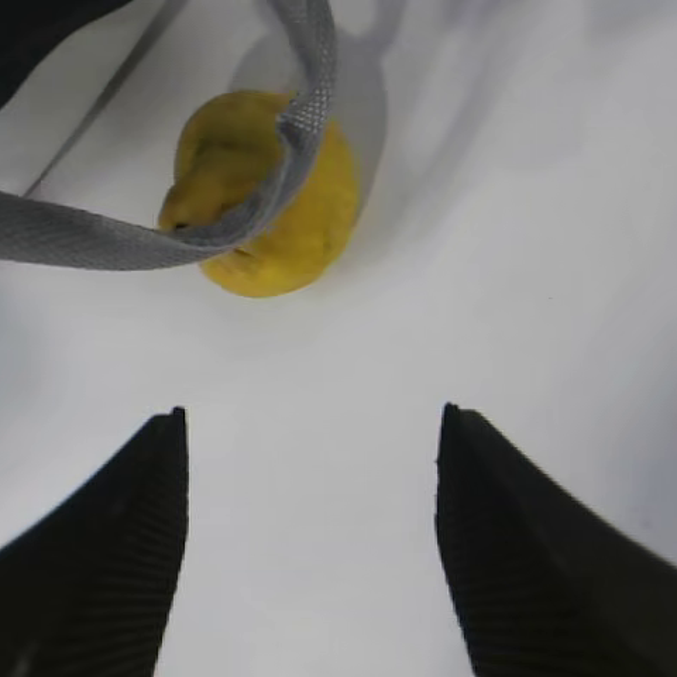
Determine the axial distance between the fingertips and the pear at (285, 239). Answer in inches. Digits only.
5
